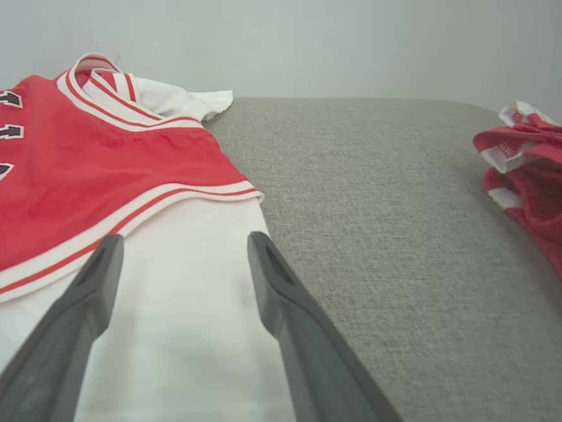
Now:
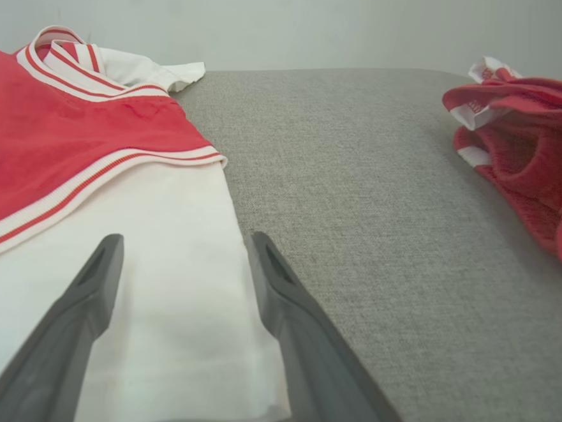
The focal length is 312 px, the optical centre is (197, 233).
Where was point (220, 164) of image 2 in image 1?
[257, 200]
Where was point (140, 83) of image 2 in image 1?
[175, 114]
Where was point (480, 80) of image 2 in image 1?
[511, 123]
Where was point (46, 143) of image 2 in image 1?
[91, 174]
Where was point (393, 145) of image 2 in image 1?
[424, 184]
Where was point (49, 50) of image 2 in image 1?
[88, 78]
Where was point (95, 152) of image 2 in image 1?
[137, 185]
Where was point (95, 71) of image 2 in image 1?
[132, 100]
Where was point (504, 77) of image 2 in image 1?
[536, 123]
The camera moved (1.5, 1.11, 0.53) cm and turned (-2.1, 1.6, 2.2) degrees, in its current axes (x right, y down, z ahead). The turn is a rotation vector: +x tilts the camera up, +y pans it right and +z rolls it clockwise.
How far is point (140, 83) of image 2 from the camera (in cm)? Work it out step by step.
In image 1: (175, 114)
Lens distortion: small
Corrected for the turn = (175, 114) rotated by (2.1, -1.6, -2.2) degrees = (161, 102)
Parallax in x = 161 - 140 = 21 px
Pixels from centre = 161 - 197 = -36 px
Depth = (focal length * move right - pixels from centre * move ahead) / parallax = (312 * 1.5 - (-36) * 0.53) / 21 = (468 - (-19.08)) / 21 = 487.08 / 21 = 23.2 cm
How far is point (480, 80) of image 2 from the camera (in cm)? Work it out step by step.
In image 1: (511, 123)
Lens distortion: too large to triangulate
Depth: about 18.7 cm
